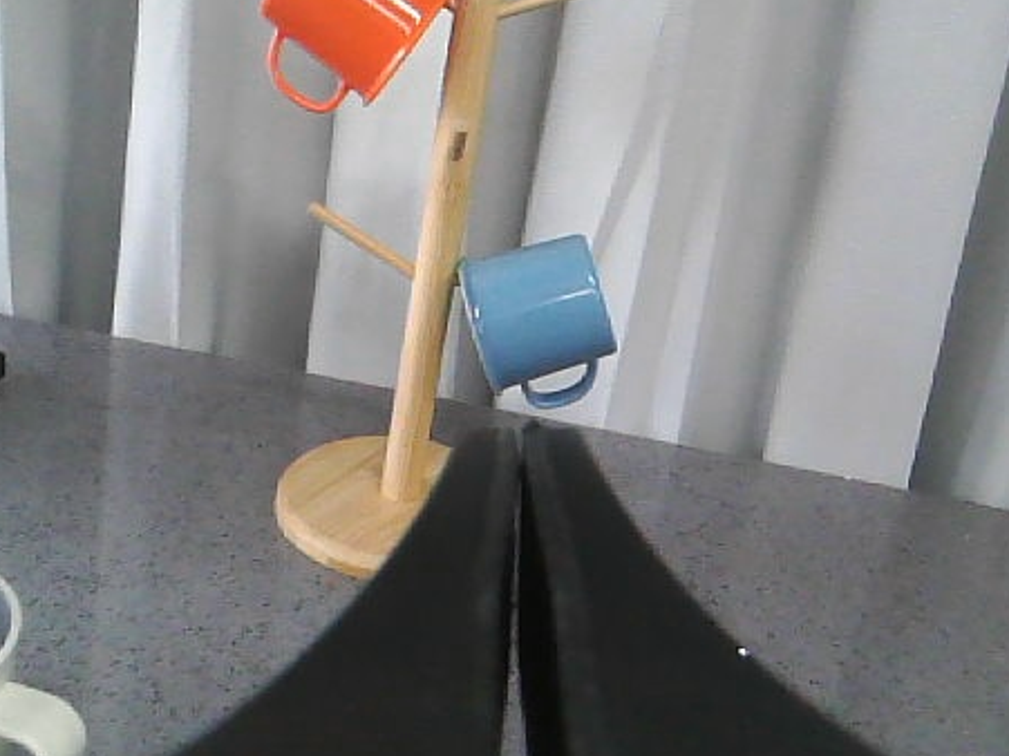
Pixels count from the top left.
<question>Tell me how wide the cup at <538, 318> is. (in m) Just the number.</question>
<answer>0.066</answer>
<question>Say the depth of the cup at <538, 318>. (in m) Just the number.</question>
<answer>0.547</answer>
